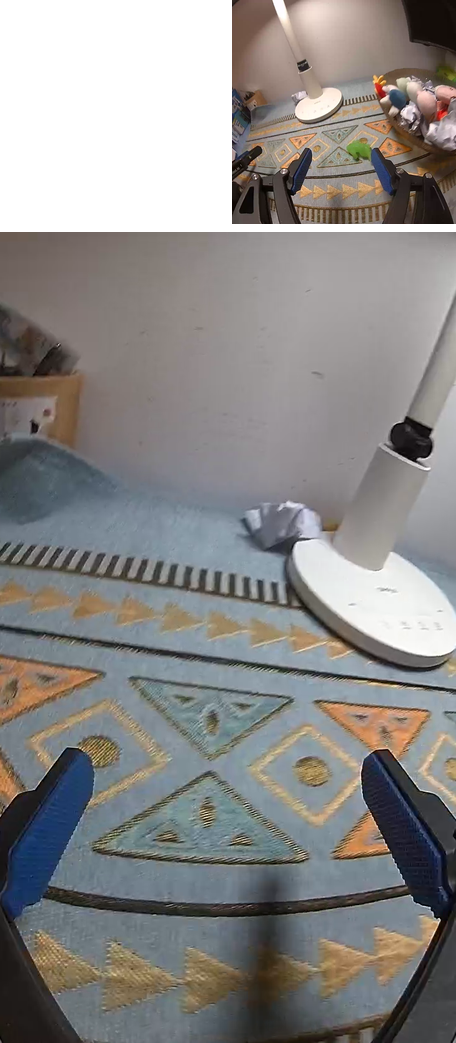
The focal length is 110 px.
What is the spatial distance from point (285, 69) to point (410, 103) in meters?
0.42

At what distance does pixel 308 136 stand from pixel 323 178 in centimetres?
11.8

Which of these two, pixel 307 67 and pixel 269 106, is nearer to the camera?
pixel 307 67

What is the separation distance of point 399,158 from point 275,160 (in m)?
0.29

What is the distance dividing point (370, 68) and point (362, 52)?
0.07 metres

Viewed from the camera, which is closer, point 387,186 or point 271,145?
point 387,186

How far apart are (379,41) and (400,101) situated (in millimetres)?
265

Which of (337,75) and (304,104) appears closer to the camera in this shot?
(304,104)

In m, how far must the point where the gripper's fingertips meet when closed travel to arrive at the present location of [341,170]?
0.07

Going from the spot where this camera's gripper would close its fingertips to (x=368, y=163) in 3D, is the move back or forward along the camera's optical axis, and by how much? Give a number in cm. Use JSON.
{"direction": "forward", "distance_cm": 4.5}

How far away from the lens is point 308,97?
364 mm

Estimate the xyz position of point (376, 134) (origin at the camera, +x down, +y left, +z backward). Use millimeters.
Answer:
(47, -68, -212)

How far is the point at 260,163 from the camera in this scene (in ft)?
0.69

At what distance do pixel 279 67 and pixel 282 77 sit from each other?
4.8cm

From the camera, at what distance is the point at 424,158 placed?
14.3 cm

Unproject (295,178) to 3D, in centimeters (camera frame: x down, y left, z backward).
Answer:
(4.9, 3.6, -6.2)

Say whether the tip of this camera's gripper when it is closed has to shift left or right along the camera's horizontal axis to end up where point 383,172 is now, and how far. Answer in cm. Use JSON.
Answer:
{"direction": "right", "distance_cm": 3.7}

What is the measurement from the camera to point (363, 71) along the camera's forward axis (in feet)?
1.23

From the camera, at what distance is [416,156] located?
5.93 inches

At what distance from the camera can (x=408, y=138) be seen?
12.9 cm

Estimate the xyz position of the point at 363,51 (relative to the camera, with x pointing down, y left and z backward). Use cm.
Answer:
(-21.4, -6.8, -32.6)

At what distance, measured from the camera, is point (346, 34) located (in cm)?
28.5

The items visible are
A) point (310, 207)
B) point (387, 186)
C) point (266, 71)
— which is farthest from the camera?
point (266, 71)

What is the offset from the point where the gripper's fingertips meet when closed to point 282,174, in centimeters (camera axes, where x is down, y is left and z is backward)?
(-0.2, 4.5, 6.5)

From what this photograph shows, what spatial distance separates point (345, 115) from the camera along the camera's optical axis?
0.28 metres

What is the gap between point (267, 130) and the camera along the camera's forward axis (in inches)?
12.52

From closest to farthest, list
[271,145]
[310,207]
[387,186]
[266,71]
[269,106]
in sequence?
[387,186] < [310,207] < [271,145] < [266,71] < [269,106]
